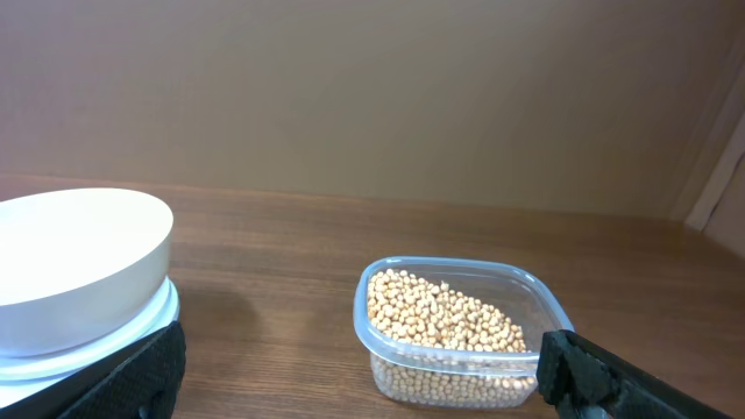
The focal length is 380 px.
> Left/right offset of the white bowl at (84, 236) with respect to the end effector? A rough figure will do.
Left 0.27 m
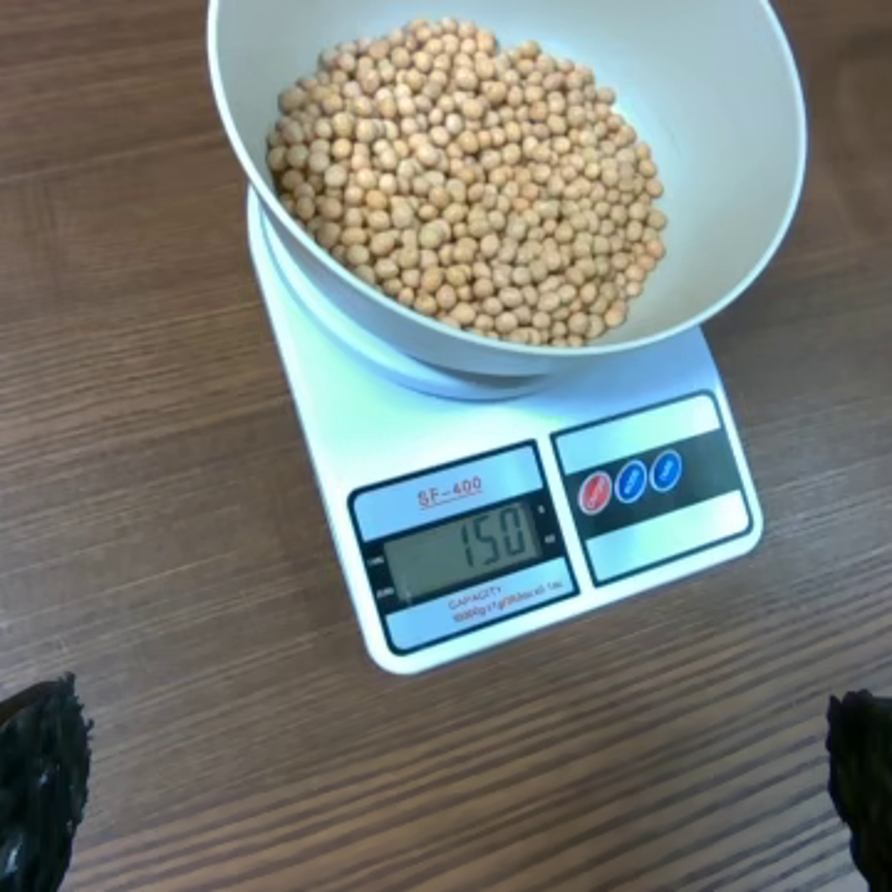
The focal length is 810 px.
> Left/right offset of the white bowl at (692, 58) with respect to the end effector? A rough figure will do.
Right 0.07 m
